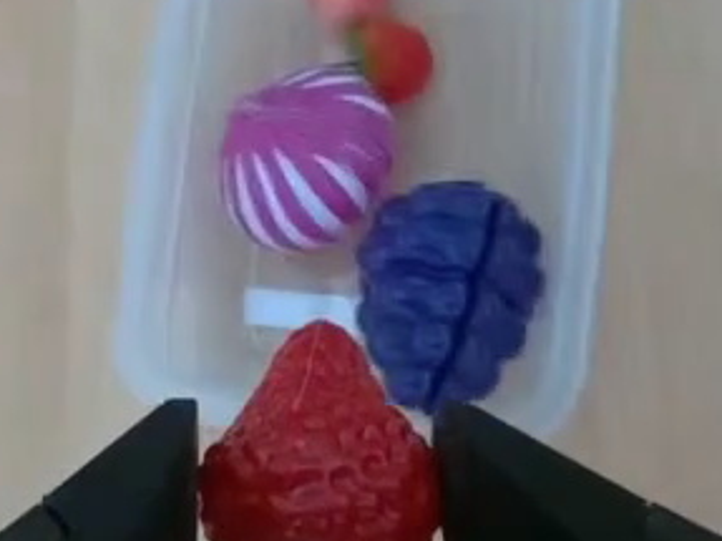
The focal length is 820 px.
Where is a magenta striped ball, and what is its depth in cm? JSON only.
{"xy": [308, 147], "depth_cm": 21.8}
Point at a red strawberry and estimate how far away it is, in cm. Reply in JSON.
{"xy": [320, 486], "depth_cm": 9.6}
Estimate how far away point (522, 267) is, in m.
0.203
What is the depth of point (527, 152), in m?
0.245
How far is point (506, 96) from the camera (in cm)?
25.0
